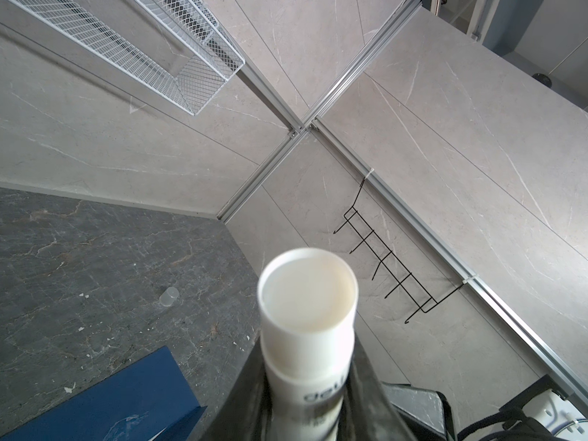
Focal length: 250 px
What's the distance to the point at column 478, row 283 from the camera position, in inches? 23.6 inches.
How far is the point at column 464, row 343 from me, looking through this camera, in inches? 24.4 inches.
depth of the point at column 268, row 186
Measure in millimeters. 910 millimeters.
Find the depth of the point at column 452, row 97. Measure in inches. 26.9 inches.
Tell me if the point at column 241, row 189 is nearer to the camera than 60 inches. Yes.
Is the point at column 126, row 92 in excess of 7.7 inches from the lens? Yes.
